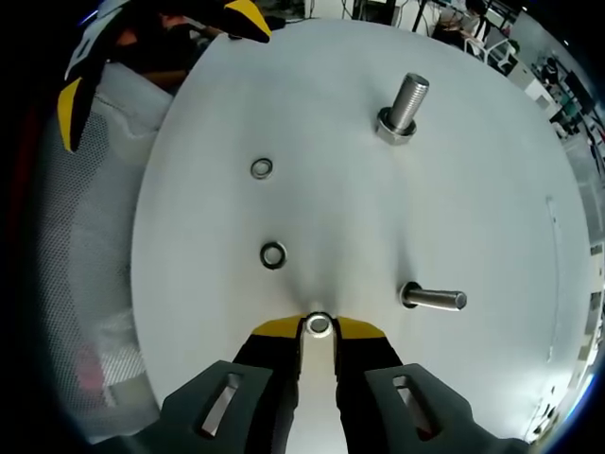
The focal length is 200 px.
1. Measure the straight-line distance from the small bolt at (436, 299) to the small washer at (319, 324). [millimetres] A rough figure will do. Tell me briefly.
Straight line: 71mm.
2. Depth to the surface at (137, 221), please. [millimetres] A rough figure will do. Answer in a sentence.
I'd say 146mm.
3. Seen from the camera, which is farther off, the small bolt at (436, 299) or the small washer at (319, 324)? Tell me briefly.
The small washer, by depth.
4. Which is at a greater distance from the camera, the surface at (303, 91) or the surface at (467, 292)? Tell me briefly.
The surface at (303, 91), by depth.
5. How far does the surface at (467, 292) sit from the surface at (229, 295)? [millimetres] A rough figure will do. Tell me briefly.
Straight line: 187mm.
